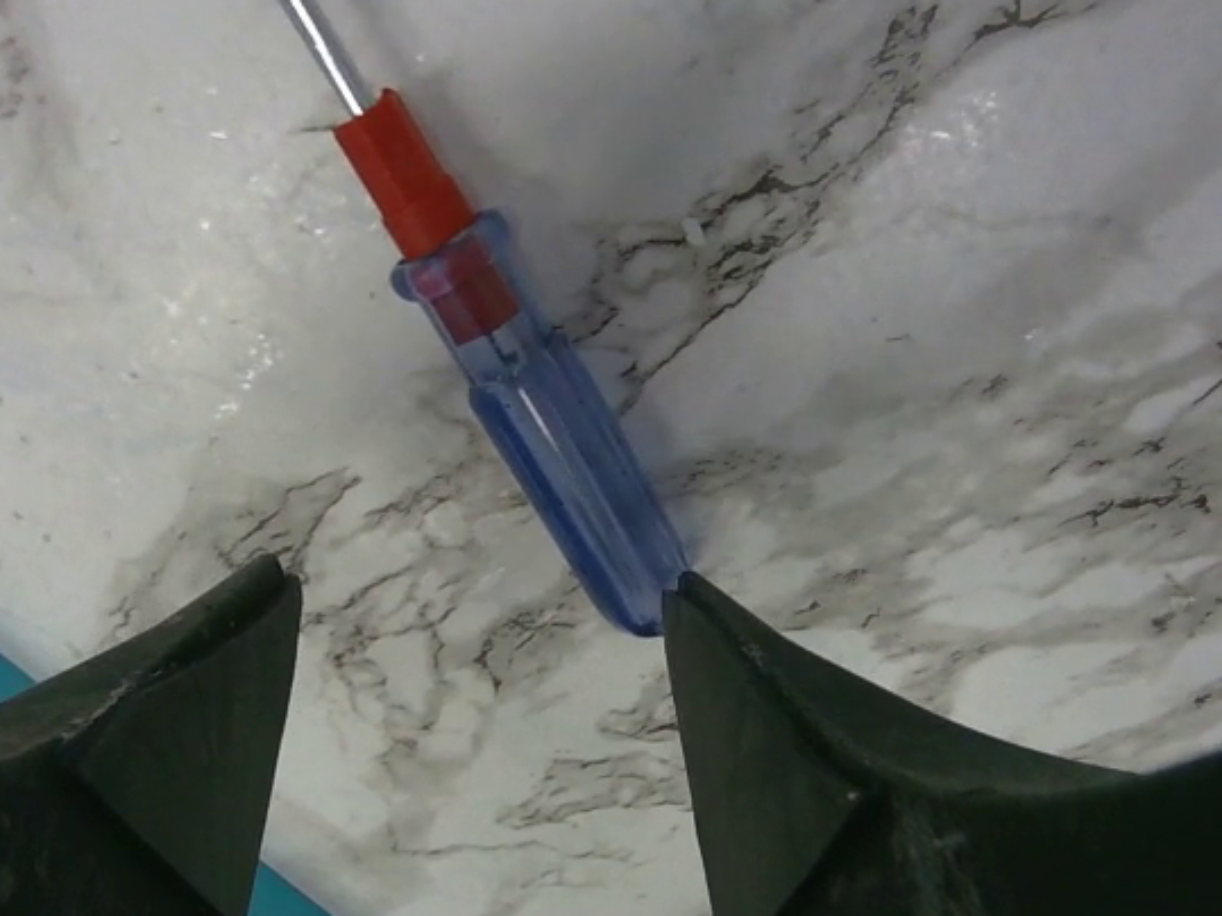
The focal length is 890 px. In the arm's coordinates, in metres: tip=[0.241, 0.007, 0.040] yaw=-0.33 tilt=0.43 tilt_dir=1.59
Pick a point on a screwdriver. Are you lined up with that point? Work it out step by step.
Screwdriver: at (554, 429)
Spot straight below the gripper: (506, 509)
Offset right in the picture ~ 0.011 m
Offset up in the picture ~ 0.023 m
Picture right, in the arm's axes = (cos(yaw), sin(yaw)) = (cos(-0.33), sin(-0.33)) = (0.946, -0.324)
Picture up, in the arm's axes = (-sin(yaw), cos(yaw)) = (0.324, 0.946)
Move = offset right * picture right + offset up * picture up = 0.011 * (0.946, -0.324) + 0.023 * (0.324, 0.946) = (0.018, 0.018) m
New position = tip + move = (0.241, 0.007) + (0.018, 0.018) = (0.259, 0.025) m
Length of the move = sqrt(0.018**2 + 0.018**2) = 0.025 m
Lined up (within 0.02 m)? 0.025 >= 0.02, so no
